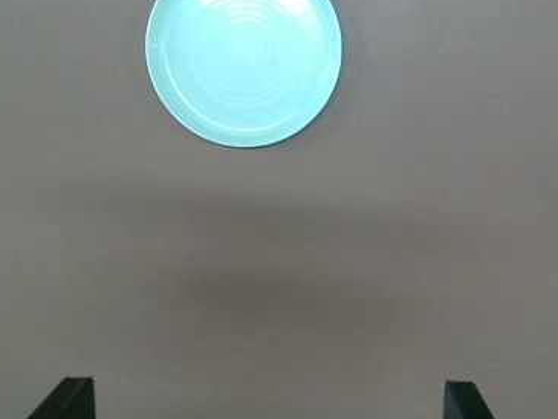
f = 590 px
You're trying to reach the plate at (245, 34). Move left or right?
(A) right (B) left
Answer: B
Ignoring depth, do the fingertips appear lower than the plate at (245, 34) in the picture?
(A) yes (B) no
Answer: A
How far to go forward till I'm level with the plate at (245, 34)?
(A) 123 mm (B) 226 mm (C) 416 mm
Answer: C
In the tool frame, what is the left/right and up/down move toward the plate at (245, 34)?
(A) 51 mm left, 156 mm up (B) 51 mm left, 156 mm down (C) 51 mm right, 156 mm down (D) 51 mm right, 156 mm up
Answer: A
